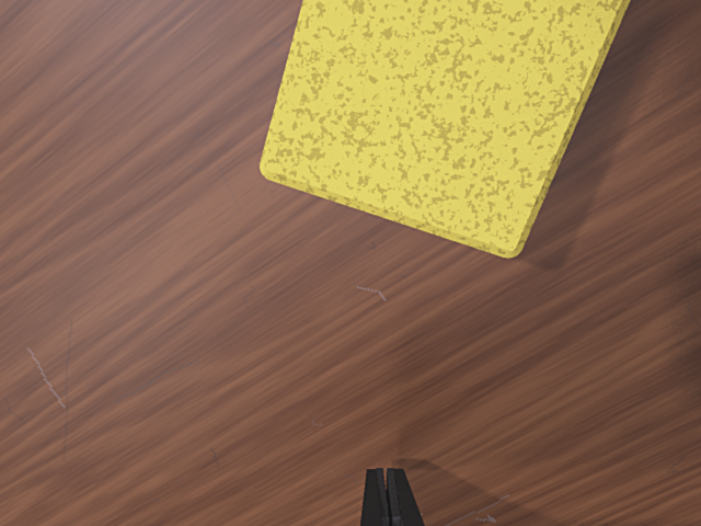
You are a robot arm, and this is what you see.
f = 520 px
For the spot at pixel (227, 442) and the spot at pixel (186, 86), how much farther from the camera is the first? No need to be exact.
Answer: 3 cm
Report the depth difference of the spot at pixel (236, 343) with respect to the sponge near (437, 109).
(a) 5 cm
(b) 3 cm
(c) 1 cm
Answer: (a) 5 cm
How far away from the viewer does the spot at pixel (310, 239) sit?
(a) 14 cm
(b) 10 cm
(c) 21 cm
Answer: (a) 14 cm
The spot at pixel (27, 146) is how far from the camera?
(a) 24 cm
(b) 14 cm
(c) 8 cm
Answer: (b) 14 cm
what's the real distance the spot at pixel (282, 224) to the sponge near (437, 109)
(a) 13 cm
(b) 4 cm
(c) 6 cm
(d) 9 cm
Answer: (c) 6 cm
What is the depth value of the spot at pixel (686, 365)?
(a) 14 cm
(b) 7 cm
Answer: (a) 14 cm
